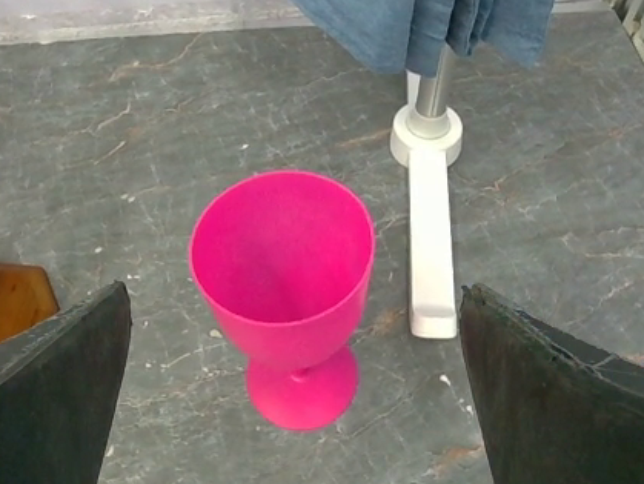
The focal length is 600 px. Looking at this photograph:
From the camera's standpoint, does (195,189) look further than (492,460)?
Yes

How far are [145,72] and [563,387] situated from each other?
55.5 centimetres

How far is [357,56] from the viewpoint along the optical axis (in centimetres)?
34.2

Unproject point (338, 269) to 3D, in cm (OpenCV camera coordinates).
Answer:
(0.9, 1.5, 32.2)

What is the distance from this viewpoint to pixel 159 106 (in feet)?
1.797

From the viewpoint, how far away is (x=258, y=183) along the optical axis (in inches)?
11.47

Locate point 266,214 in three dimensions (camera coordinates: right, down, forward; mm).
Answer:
(-28, -14, 304)

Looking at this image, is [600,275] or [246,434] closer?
[246,434]

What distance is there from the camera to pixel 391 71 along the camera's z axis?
34.1cm

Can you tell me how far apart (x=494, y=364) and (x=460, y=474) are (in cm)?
27.6

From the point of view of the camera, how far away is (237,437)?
385 millimetres

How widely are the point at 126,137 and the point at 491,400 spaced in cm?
47.0

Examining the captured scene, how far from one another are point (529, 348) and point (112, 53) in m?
0.582

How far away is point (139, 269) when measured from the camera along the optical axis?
0.453m

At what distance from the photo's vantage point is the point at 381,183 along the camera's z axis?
1.623 ft

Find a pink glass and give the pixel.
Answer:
(282, 280)

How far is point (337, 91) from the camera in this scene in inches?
21.81

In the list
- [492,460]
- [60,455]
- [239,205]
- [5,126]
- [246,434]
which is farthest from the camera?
[5,126]
